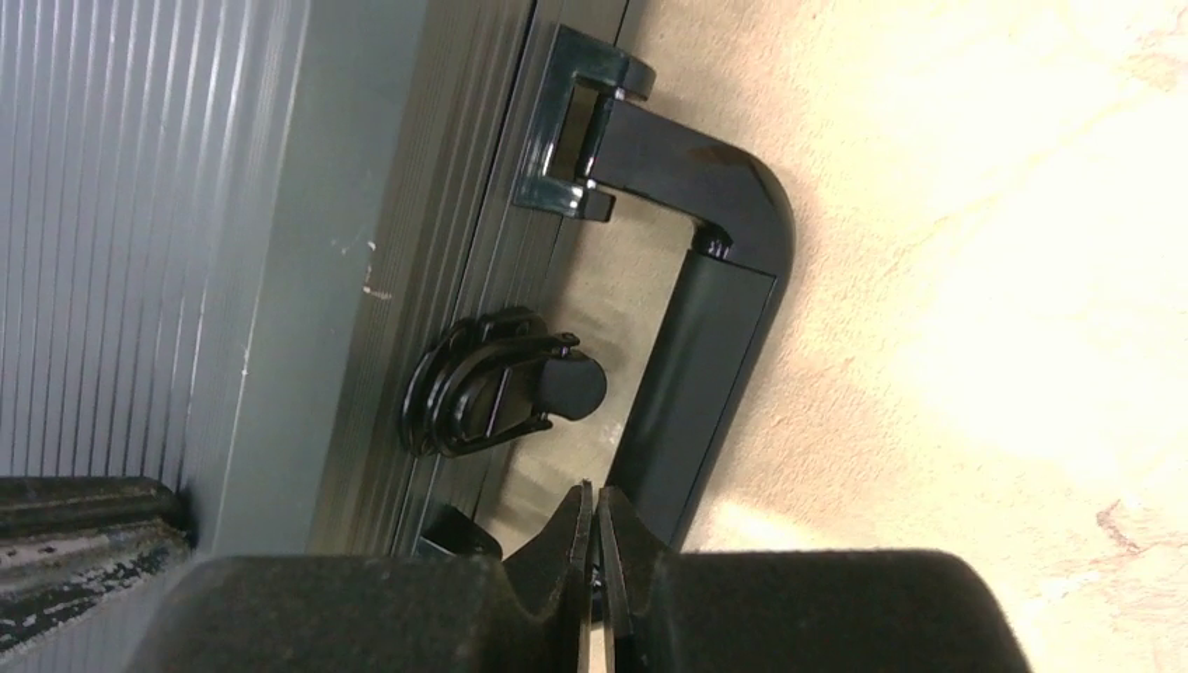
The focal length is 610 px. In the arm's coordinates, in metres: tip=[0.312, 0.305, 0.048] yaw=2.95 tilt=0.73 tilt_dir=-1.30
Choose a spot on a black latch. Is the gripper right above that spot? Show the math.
Black latch: at (505, 375)
Spot straight below the gripper: (643, 453)
Offset right in the picture ≈ -0.016 m
Offset up in the picture ≈ 0.030 m
Picture right, in the arm's axes = (cos(yaw), sin(yaw)) = (cos(2.95), sin(2.95)) = (-0.982, 0.190)
Picture up, in the arm's axes = (-sin(yaw), cos(yaw)) = (-0.190, -0.982)
Move = offset right · picture right + offset up · picture up = -0.016 · (-0.982, 0.190) + 0.030 · (-0.190, -0.982) = (0.010, -0.033) m
Target = tip + move = (0.312, 0.305) + (0.010, -0.033) = (0.322, 0.272) m
Distance to move = √(0.010² + (-0.033)²) = 0.034 m
Lined up (within 0.02 m)? 0.034 ≥ 0.02, so no
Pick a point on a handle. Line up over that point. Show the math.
Handle: at (645, 154)
Spot straight below the gripper: (643, 453)
Offset right in the picture ≈ 0.013 m
Offset up in the picture ≈ 0.078 m
Picture right, in the arm's axes = (cos(yaw), sin(yaw)) = (cos(2.95), sin(2.95)) = (-0.982, 0.190)
Picture up, in the arm's axes = (-sin(yaw), cos(yaw)) = (-0.190, -0.982)
Move = offset right · picture right + offset up · picture up = 0.013 · (-0.982, 0.190) + 0.078 · (-0.190, -0.982) = (-0.028, -0.074) m
Target = tip + move = (0.312, 0.305) + (-0.028, -0.074) = (0.284, 0.231) m
Distance to move = √((-0.028)² + (-0.074)²) = 0.079 m
Lined up before moving (within 0.02 m)? 0.079 ≥ 0.02, so no
